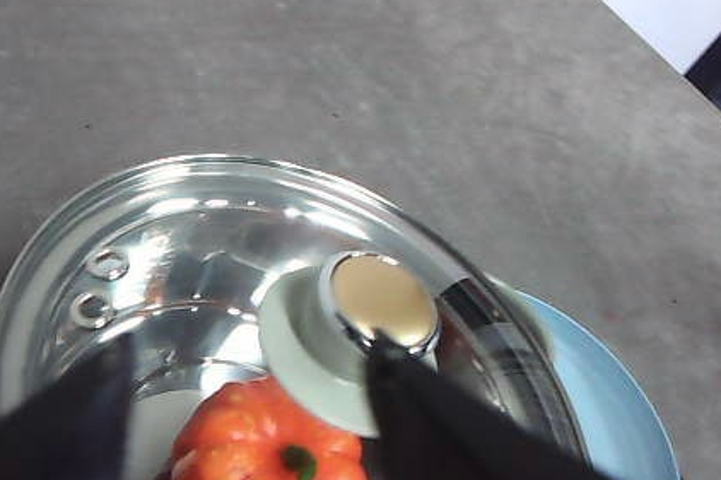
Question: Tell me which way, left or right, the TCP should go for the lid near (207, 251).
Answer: The lid near (207, 251)? left.

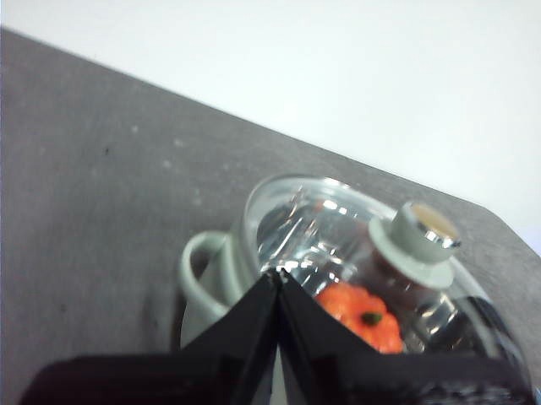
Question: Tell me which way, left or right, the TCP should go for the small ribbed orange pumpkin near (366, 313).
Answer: The small ribbed orange pumpkin near (366, 313)? right.

